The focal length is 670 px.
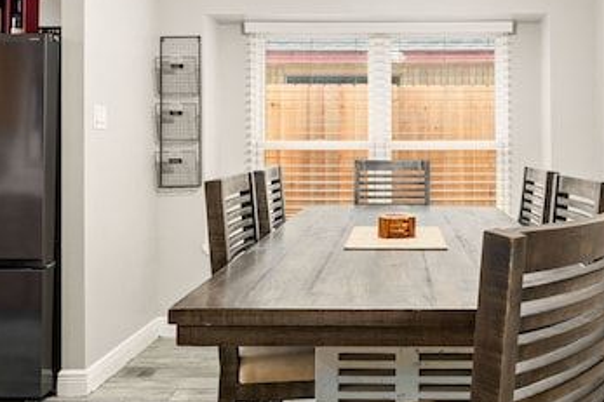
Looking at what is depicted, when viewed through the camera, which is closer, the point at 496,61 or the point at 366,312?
the point at 366,312

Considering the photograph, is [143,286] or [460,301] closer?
[460,301]

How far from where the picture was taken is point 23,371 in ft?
10.9

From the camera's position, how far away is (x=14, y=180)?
130 inches

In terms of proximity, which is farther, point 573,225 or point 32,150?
point 32,150

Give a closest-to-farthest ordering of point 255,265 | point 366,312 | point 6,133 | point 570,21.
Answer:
point 366,312 → point 255,265 → point 6,133 → point 570,21

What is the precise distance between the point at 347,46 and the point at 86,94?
1.87 meters

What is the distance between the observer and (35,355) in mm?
3330

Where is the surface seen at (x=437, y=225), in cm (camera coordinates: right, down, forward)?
(54, 10, 262)

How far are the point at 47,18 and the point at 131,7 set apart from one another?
83cm

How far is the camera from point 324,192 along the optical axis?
471cm

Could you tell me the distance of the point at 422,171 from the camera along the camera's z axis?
12.5 ft

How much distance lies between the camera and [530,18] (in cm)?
418

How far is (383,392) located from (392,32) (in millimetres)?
3185

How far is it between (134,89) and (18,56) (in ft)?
2.77

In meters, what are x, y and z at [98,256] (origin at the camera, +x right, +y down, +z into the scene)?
(-1.02, 0.27, 3.62)

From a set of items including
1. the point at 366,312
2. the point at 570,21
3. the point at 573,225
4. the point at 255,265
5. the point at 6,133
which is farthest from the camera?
the point at 570,21

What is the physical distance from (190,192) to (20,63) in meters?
1.46

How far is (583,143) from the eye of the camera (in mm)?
4026

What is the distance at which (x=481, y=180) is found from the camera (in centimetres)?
451

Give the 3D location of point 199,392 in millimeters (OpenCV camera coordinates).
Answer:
(-473, 909, 3380)

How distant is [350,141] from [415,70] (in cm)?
67

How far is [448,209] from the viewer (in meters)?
3.22
